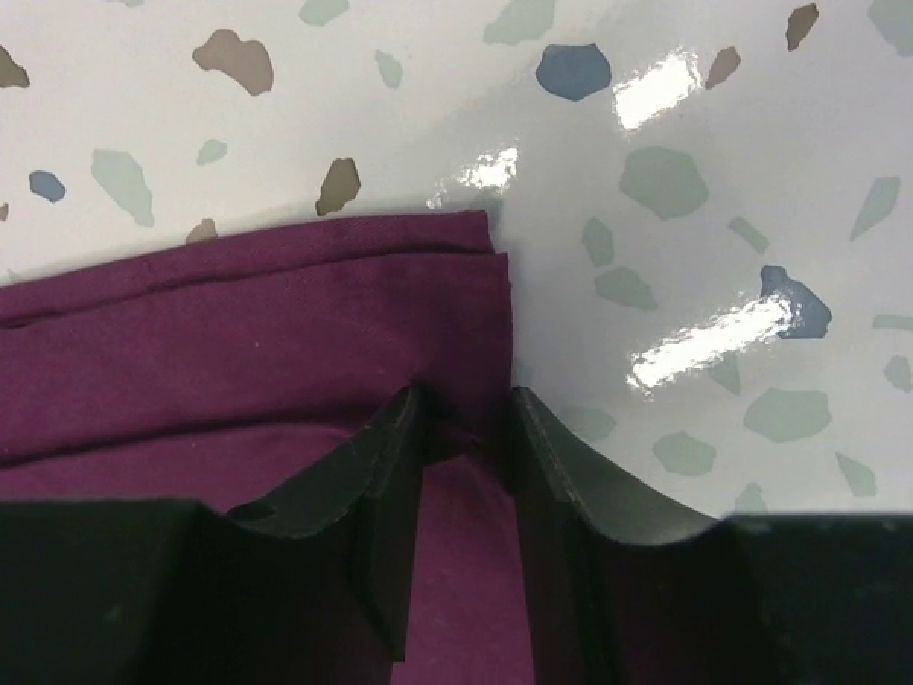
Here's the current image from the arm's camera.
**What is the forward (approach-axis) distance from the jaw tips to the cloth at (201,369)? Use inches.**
0.3 inches

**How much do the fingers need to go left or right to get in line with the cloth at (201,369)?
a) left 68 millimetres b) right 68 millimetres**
a

